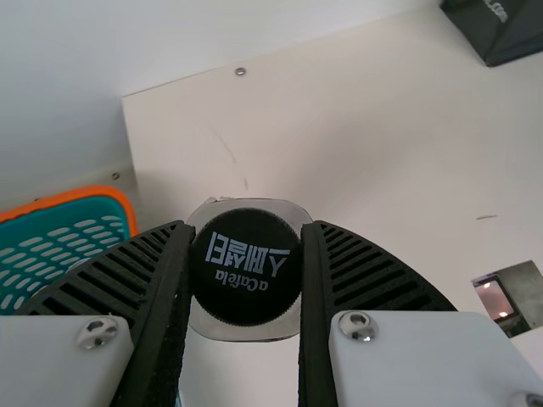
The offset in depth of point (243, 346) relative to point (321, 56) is -133 mm.
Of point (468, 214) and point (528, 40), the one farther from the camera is point (528, 40).
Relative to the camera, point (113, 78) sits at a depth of 431 mm.
